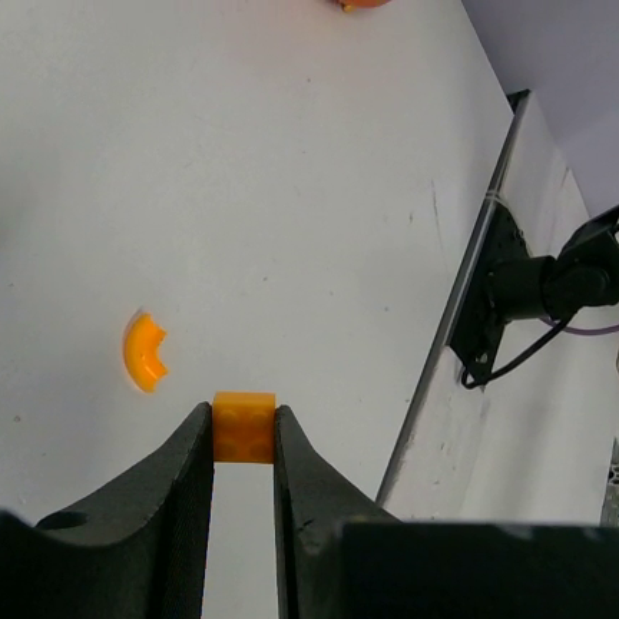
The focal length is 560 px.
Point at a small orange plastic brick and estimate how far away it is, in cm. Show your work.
Position in the image: (145, 336)
Edge pixels: (143, 313), (146, 391)
Size in pixels = sqrt((146 - 143)^2 + (391 - 313)^2) = 78 px
Real size ≈ 4.4 cm
Depth = focal length * real size / size in pixels = 560 * 4.4 / 78 = 31.6 cm
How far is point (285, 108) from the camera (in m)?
0.402
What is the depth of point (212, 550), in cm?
4.2
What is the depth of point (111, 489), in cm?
8.8
